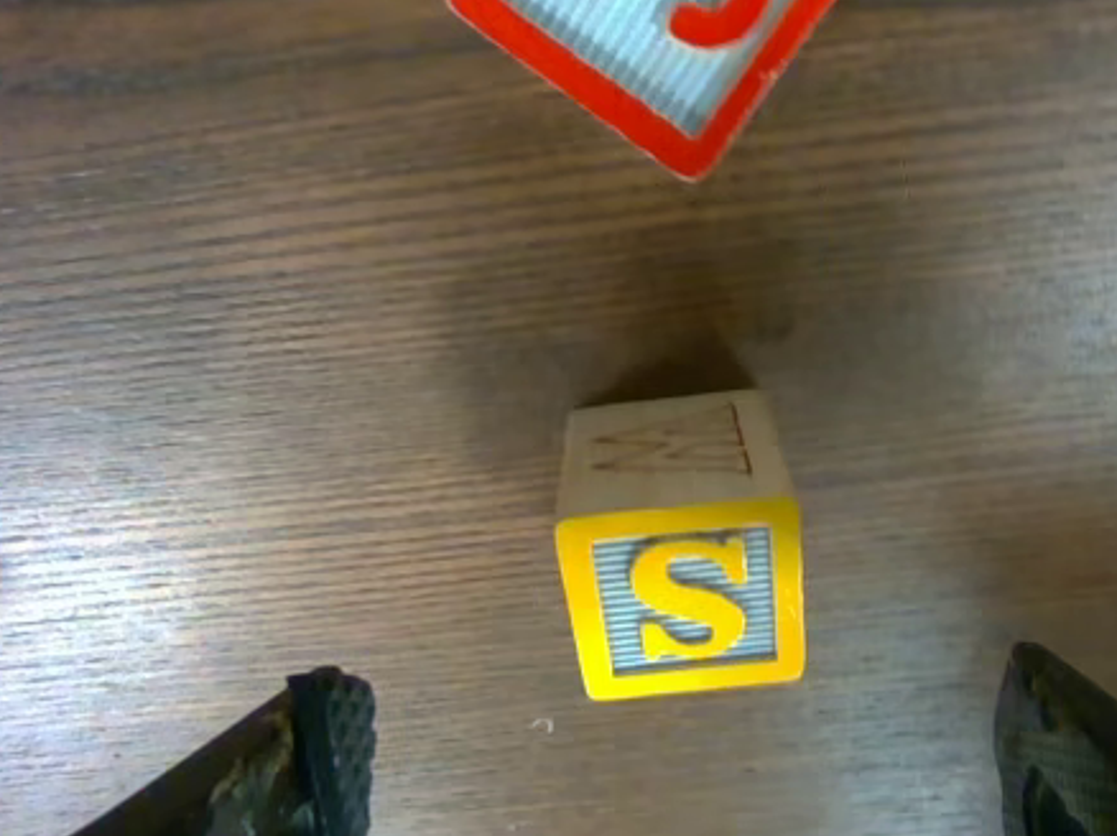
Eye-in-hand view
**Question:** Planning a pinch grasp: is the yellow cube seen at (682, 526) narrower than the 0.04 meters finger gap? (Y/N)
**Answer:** Y.

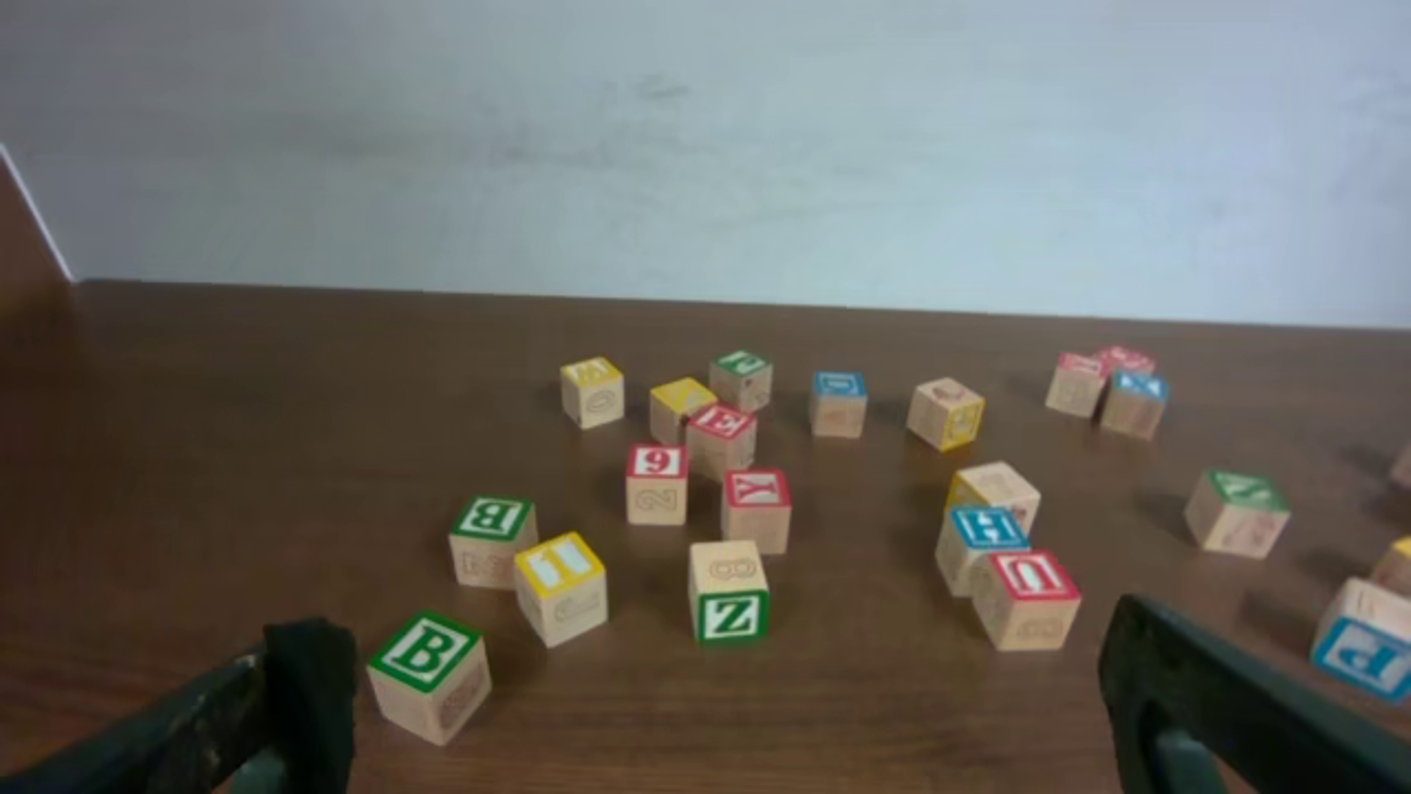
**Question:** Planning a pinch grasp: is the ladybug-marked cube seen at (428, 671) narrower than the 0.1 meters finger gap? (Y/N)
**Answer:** Y.

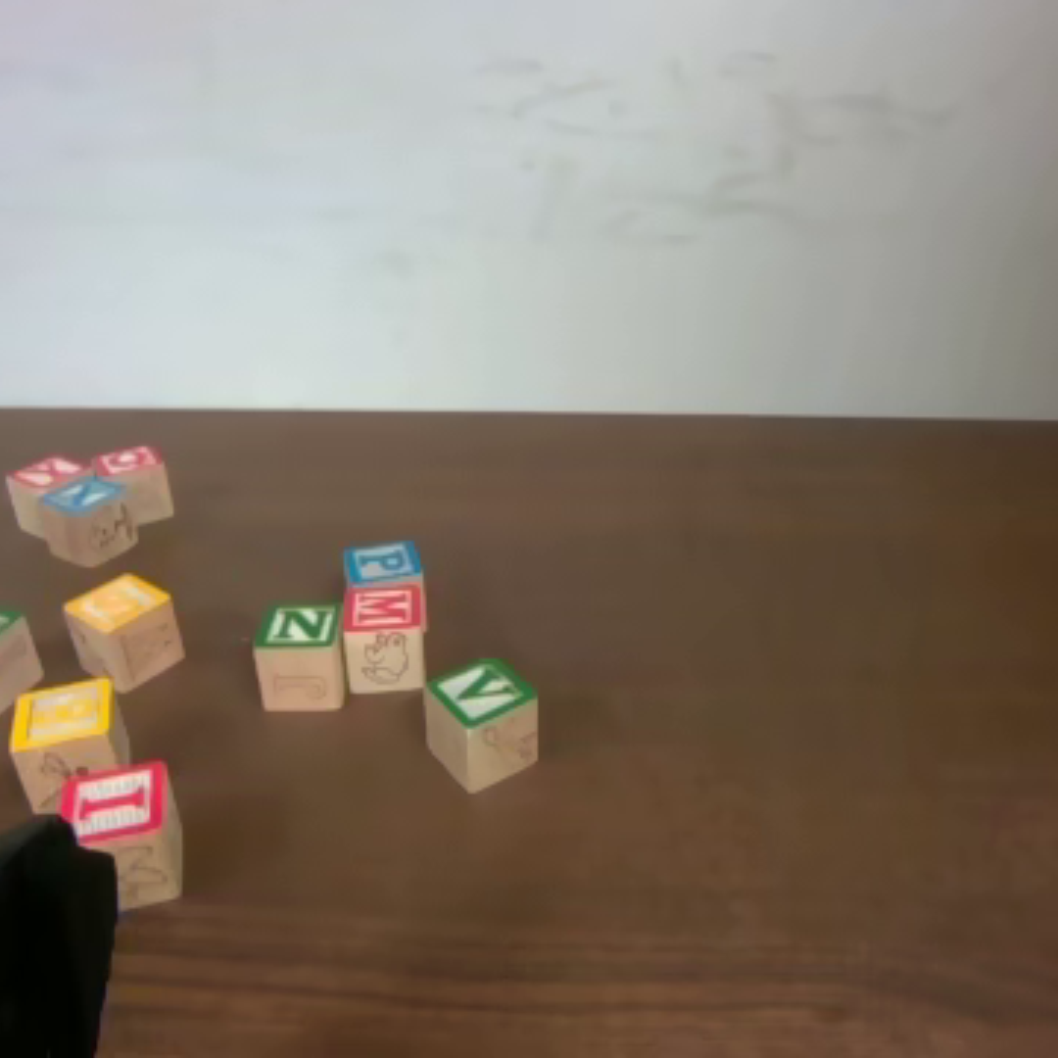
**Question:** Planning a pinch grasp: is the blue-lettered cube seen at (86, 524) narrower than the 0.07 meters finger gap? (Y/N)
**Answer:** Y.

